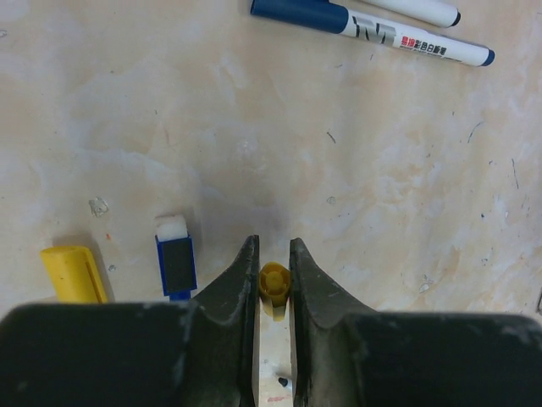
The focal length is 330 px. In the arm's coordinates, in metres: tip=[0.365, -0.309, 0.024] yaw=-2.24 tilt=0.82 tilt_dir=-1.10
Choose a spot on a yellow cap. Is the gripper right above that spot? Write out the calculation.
Yellow cap: at (70, 264)
Spot straight below the gripper: (270, 242)
Error right in the image ≈ -0.081 m
Error up in the image ≈ 0.004 m
Image right, in the arm's axes = (cos(yaw), sin(yaw)) = (cos(-2.24), sin(-2.24)) = (-0.620, -0.784)
Image up, in the arm's axes = (-sin(yaw), cos(yaw)) = (0.784, -0.620)
Move = error right × image right + error up × image up = -0.081 × (-0.620, -0.784) + 0.004 × (0.784, -0.620) = (0.053, 0.061) m
Target = tip + move = (0.365, -0.309) + (0.053, 0.061) = (0.418, -0.248) m
Length of the move = √(0.053² + 0.061²) = 0.081 m
Lined up (within 0.02 m)? 0.081 ≥ 0.02, so no
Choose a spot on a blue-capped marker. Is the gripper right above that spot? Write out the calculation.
Blue-capped marker: at (318, 14)
Spot straight below the gripper: (270, 242)
Error right in the image ≈ 0.016 m
Error up in the image ≈ 0.097 m
Image right, in the arm's axes = (cos(yaw), sin(yaw)) = (cos(-2.24), sin(-2.24)) = (-0.620, -0.784)
Image up, in the arm's axes = (-sin(yaw), cos(yaw)) = (0.784, -0.620)
Move = error right × image right + error up × image up = 0.016 × (-0.620, -0.784) + 0.097 × (0.784, -0.620) = (0.066, -0.073) m
Target = tip + move = (0.365, -0.309) + (0.066, -0.073) = (0.431, -0.382) m
Length of the move = √(0.066² + (-0.073)²) = 0.098 m
Lined up (within 0.02 m)? 0.098 ≥ 0.02, so no
